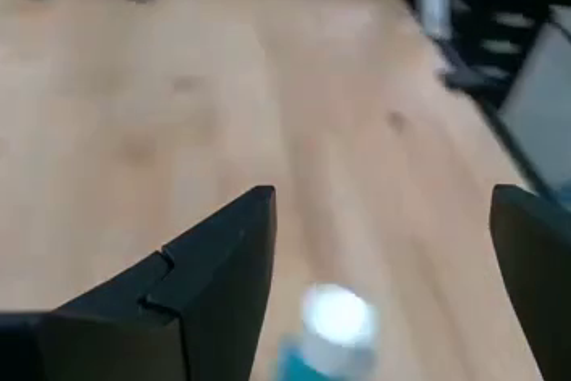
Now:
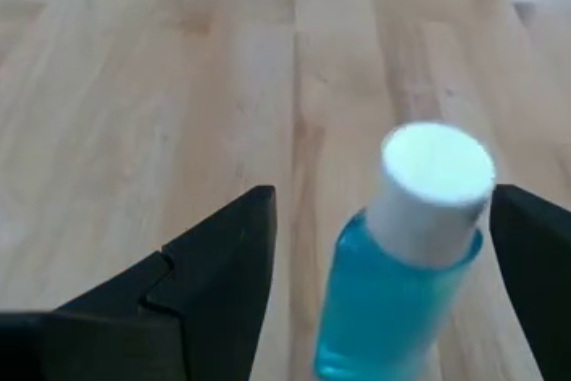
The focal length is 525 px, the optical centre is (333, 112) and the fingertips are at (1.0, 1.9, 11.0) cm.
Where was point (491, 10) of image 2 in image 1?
[372, 121]
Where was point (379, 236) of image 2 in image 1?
[311, 364]
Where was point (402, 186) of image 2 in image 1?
[321, 335]
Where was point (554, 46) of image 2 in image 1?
[419, 151]
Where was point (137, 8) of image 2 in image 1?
[82, 138]
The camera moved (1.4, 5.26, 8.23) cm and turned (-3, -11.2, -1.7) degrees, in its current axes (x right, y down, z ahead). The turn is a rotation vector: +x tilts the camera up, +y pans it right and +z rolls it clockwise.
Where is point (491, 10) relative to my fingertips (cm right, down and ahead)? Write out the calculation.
In image 1: (372, 121)
Lens distortion: small
With the camera's turn undone = (372, 121) rotated by (3, 11.2, 1.7) degrees = (478, 96)
Parallax in y = 96 - 10 = 86 px
Pixels from centre = 96 - 112 = -16 px
Depth = (focal length * move down - pixels from centre * move ahead) / parallax = (525 * 5.26 - (-16) * 8.23) / 86 = (2761.5 - (-131.68)) / 86 = 2893.18 / 86 = 33.6 cm
Right of the camera = (x - centre x) * depth / focal length = (491 - 333) * 33.6 / 525 = 10.1 cm
Down from the camera = (y - centre y) * depth / focal length = (10 - 112) * 33.6 / 525 = -6.5 cm
Offset = (right, down, depth) - fingertips = (10.1, -6.5, 33.6) - (1.0, 1.9, 11.0) = (9.1, -8.4, 22.6) cm
Between the fingers? no
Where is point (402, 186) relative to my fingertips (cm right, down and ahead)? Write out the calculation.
In image 1: (321, 335)
Lens distortion: small
With the camera's turn undone = (321, 335) rotated by (3, 11.2, 1.7) degrees = (417, 307)
Parallax in y = 307 - 186 = 121 px
Pixels from centre = 307 - 112 = 195 px
Depth = (focal length * move down - pixels from centre * move ahead) / parallax = (525 * 5.26 - 195 * 8.23) / 121 = (2761.5 - 1604.85) / 121 = 1156.65 / 121 = 9.6 cm
Right of the camera = (x - centre x) * depth / focal length = (402 - 333) * 9.6 / 525 = 1.3 cm
Down from the camera = (y - centre y) * depth / focal length = (186 - 112) * 9.6 / 525 = 1.4 cm
Offset = (right, down, depth) - fingertips = (1.3, 1.4, 9.6) - (1.0, 1.9, 11.0) = (0.3, -0.5, -1.4) cm
Between the fingers? yes
